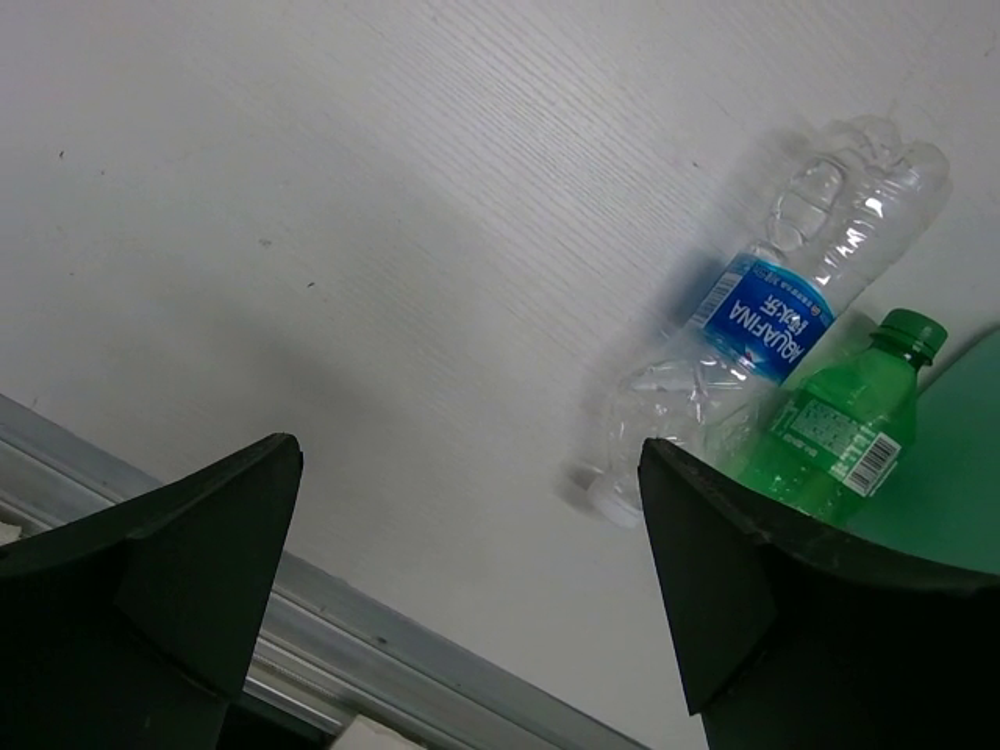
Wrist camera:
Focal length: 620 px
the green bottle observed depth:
12.2in
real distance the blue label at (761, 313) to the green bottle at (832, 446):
3.3in
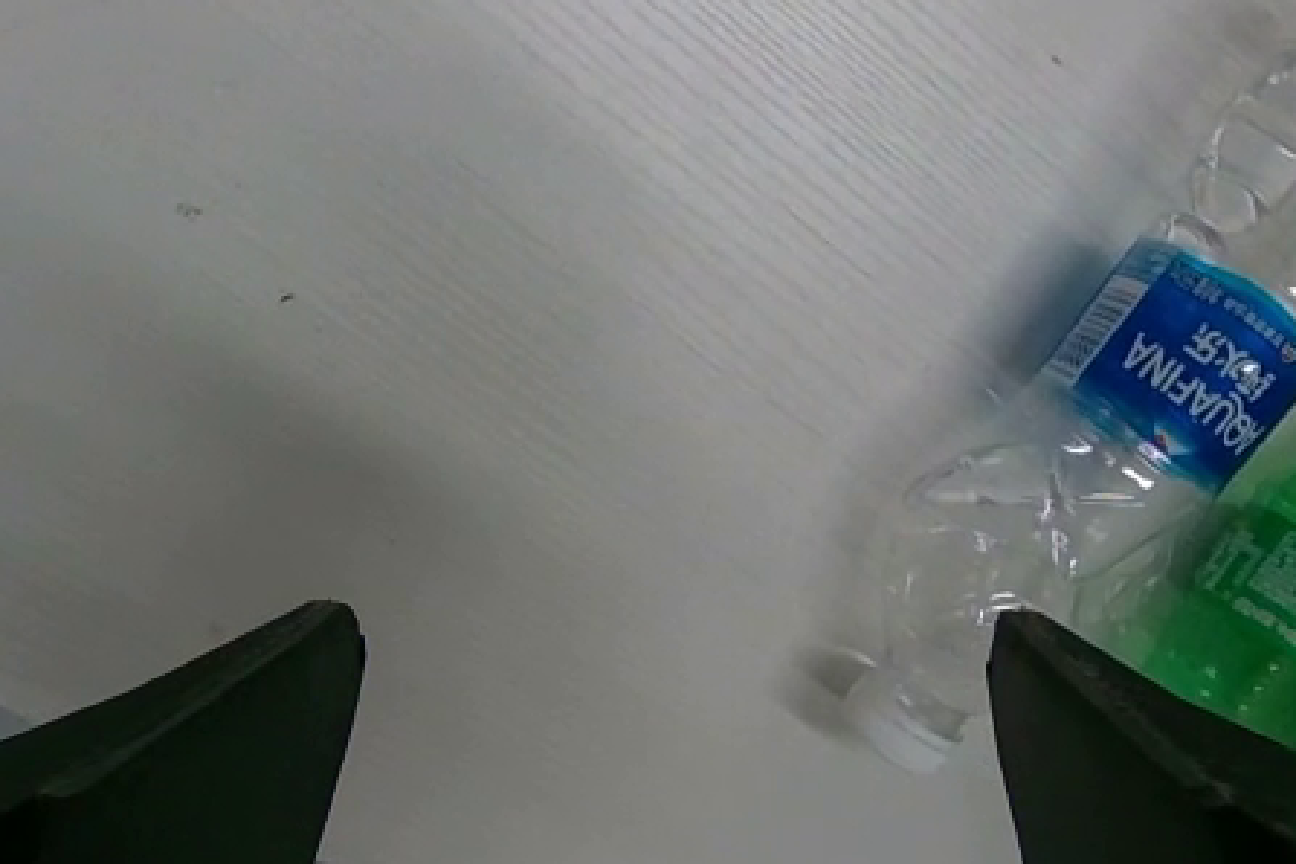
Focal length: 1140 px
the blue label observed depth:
10.7in
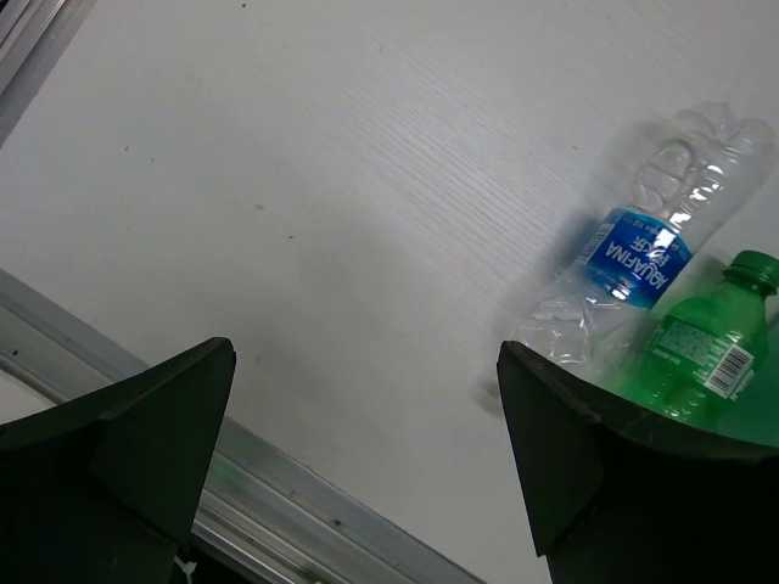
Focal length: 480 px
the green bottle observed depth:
11.7in
